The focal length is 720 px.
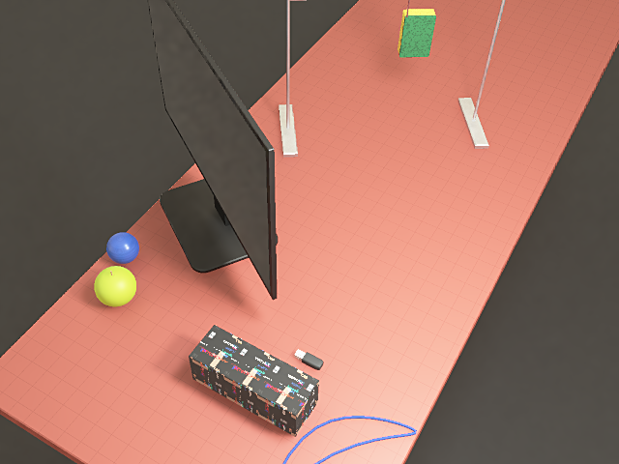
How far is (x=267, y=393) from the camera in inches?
41.42

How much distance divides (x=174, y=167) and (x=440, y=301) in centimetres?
133.3

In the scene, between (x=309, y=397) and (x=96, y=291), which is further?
(x=96, y=291)

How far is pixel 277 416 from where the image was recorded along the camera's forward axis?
106.7 cm

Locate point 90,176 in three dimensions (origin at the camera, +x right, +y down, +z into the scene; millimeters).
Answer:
(-709, -180, 2323)

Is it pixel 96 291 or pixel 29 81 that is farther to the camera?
pixel 29 81

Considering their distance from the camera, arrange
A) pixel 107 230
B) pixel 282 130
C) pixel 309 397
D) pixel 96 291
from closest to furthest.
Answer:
pixel 309 397
pixel 96 291
pixel 282 130
pixel 107 230

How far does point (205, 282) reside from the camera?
4.171 feet

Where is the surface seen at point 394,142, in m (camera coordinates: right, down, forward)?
(0.180, -0.190, 1.527)

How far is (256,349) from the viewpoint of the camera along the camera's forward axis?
110.1cm

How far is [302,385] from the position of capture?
3.487 feet

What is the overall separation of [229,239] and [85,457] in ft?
1.495

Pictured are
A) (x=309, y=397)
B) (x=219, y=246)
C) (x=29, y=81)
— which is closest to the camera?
(x=309, y=397)

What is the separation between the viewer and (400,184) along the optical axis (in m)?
1.445

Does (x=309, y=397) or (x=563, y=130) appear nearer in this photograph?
(x=309, y=397)

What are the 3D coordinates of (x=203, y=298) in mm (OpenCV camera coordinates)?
(-184, 115, 1249)

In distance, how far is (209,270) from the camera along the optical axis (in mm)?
1281

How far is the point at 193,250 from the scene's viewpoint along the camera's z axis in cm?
130.6

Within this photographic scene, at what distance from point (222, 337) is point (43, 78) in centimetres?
190.3

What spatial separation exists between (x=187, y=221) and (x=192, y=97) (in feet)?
0.852

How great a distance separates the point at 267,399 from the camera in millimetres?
1047

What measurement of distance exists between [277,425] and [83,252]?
3.990 ft

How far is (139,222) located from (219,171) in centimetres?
24.7
